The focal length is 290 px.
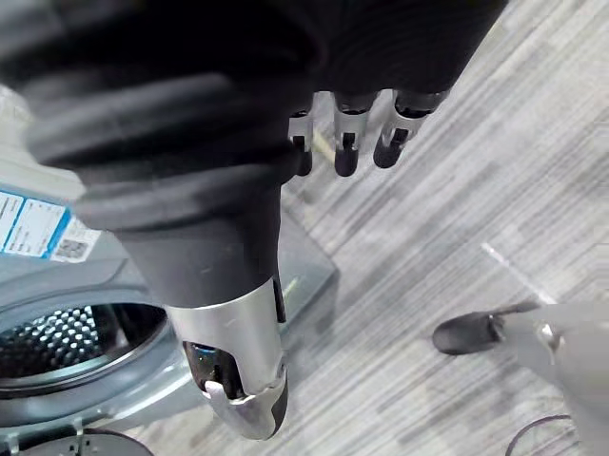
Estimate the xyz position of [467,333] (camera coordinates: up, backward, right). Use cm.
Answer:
(-18.7, -55.1, 33.1)

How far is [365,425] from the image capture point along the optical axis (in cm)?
65.0

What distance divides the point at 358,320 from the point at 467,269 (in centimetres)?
26.8

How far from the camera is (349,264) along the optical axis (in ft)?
2.409

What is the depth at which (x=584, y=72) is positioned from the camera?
1.781ft

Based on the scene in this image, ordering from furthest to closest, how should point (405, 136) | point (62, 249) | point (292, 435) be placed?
1. point (292, 435)
2. point (62, 249)
3. point (405, 136)

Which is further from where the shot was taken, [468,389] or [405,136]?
[468,389]

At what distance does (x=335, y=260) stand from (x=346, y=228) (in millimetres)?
91

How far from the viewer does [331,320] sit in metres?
0.735

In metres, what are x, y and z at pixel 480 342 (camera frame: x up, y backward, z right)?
(-0.200, -0.540, 0.348)

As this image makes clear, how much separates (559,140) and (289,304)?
0.650 m

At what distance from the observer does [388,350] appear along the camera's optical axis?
0.651 metres

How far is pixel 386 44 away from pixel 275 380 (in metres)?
0.084

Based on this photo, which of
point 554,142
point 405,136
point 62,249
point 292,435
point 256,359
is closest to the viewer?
point 256,359

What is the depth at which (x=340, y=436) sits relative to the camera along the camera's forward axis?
2.221ft

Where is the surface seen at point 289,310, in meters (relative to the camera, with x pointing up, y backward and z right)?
(-0.178, -0.700, -0.017)

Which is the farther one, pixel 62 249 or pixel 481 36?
pixel 62 249

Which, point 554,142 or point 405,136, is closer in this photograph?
point 405,136

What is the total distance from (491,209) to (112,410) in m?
0.847

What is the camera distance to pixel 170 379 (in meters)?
0.587

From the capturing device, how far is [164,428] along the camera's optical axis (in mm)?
994

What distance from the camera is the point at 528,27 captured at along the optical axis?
0.606m

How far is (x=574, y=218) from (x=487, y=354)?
30.1 cm
